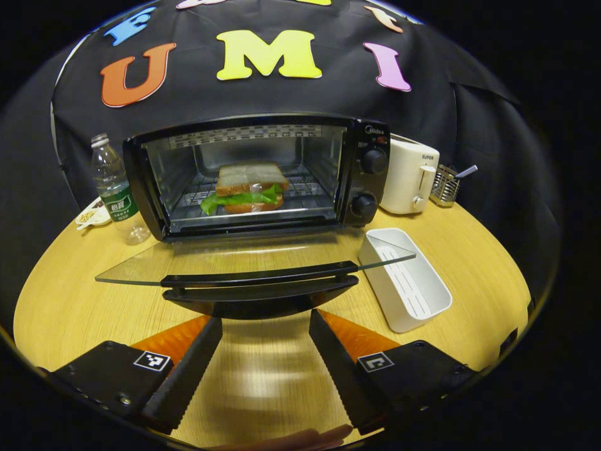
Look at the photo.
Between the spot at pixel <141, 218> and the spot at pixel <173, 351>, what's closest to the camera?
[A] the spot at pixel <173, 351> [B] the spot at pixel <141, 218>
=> [A]
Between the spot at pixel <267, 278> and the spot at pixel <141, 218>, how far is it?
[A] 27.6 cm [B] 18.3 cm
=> [A]
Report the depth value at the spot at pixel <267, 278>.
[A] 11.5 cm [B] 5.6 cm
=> [A]
